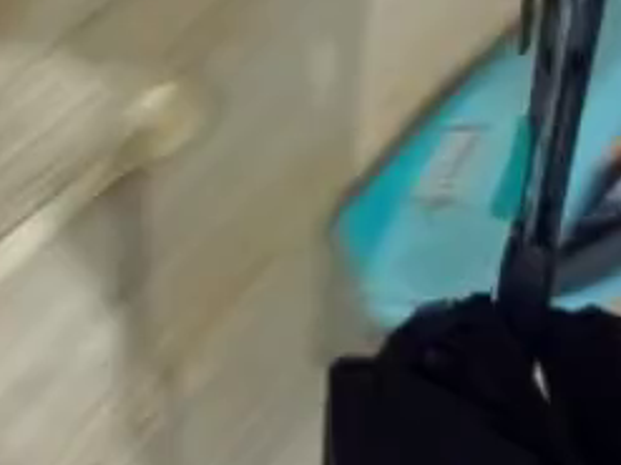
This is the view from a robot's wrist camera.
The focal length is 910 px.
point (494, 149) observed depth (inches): 13.0
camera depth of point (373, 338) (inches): 15.2
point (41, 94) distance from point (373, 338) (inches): 6.6
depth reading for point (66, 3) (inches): 14.1
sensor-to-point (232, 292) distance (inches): 14.8
